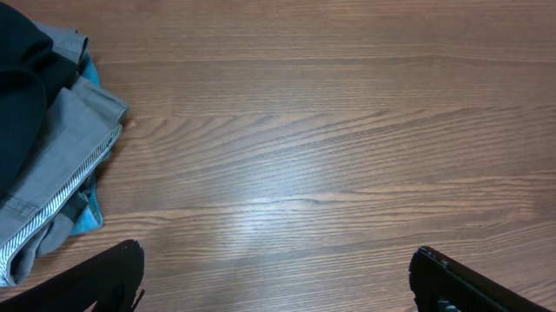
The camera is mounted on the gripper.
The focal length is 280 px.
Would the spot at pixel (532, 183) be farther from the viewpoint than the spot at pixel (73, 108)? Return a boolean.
True
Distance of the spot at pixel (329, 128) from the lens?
42.4 cm
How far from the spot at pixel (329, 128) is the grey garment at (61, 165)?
33.0 cm
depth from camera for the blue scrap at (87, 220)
30.5 cm
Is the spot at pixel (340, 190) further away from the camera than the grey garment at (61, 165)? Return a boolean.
True
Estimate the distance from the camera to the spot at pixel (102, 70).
38.6 cm
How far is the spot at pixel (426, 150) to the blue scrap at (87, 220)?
47.2 cm
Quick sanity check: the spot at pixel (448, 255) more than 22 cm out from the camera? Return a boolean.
True
